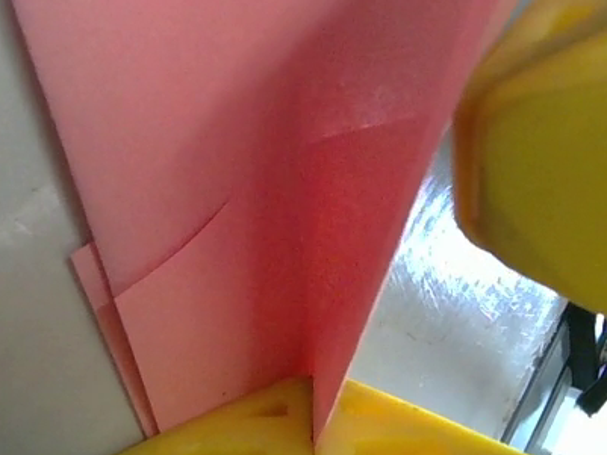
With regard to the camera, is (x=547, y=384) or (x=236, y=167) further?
(x=547, y=384)

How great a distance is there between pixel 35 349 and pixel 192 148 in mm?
27

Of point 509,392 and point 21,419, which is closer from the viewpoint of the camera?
point 21,419

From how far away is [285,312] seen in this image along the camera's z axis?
0.287ft

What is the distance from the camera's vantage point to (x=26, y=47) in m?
0.05

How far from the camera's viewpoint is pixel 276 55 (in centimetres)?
7.7

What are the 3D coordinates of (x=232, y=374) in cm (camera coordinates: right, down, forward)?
(-1.0, 2.0, 8.3)

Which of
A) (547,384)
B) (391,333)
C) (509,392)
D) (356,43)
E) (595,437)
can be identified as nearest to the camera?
(356,43)

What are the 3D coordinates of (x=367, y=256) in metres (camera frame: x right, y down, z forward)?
(0.010, 0.004, 0.090)

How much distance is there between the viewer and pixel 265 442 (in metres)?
0.07

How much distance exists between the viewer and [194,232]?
0.238 ft

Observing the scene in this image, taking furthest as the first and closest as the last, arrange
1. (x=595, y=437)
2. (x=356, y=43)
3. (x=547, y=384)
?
(x=595, y=437) > (x=547, y=384) > (x=356, y=43)

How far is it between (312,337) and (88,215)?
0.142 ft

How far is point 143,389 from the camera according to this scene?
0.240 ft

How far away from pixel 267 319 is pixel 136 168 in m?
0.03

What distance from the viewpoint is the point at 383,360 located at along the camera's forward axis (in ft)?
0.39

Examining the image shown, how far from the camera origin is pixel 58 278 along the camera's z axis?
0.200 feet

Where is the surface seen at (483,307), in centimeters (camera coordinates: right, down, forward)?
(4.6, 2.0, 15.4)

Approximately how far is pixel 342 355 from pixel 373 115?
0.04 metres

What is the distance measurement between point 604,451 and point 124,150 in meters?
0.38

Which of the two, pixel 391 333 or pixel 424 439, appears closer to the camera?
pixel 424 439

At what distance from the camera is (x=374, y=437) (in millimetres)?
74

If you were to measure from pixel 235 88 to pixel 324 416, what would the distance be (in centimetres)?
4.3
